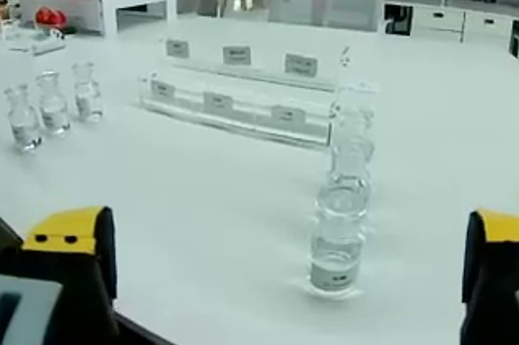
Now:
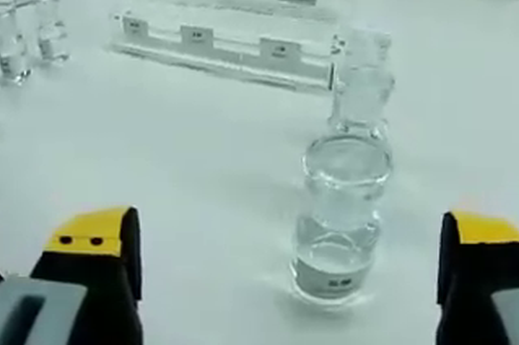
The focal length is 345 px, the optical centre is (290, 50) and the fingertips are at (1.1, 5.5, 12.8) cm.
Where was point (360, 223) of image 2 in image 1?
[350, 239]
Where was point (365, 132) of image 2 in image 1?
[353, 183]
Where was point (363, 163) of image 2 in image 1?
[351, 202]
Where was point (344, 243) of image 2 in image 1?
[340, 251]
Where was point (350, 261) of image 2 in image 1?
[345, 264]
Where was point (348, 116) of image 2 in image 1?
[342, 171]
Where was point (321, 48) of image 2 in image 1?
[321, 109]
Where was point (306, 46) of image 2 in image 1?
[309, 109]
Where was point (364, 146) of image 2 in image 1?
[351, 193]
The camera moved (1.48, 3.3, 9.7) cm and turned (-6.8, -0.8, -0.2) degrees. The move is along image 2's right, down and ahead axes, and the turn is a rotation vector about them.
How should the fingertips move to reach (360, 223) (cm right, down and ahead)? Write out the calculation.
Same point in image 1: (350, 239)
Lens distortion: too large to triangulate
Estimated depth ≈ 13.7 cm
Right of the camera ≈ 3.1 cm
Down from the camera ≈ 7.7 cm
Offset = (right, down, depth) - fingertips = (3.1, 7.7, 13.7) - (1.1, 5.5, 12.8) = (2.0, 2.2, 0.9) cm
Between the fingers? no
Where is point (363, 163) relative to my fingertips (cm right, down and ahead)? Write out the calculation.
Same point in image 1: (351, 202)
Lens distortion: too large to triangulate
Estimated depth ≈ 13.3 cm
Right of the camera ≈ 3.0 cm
Down from the camera ≈ 4.6 cm
Offset = (right, down, depth) - fingertips = (3.0, 4.6, 13.3) - (1.1, 5.5, 12.8) = (1.9, -0.9, 0.5) cm
Between the fingers? maybe
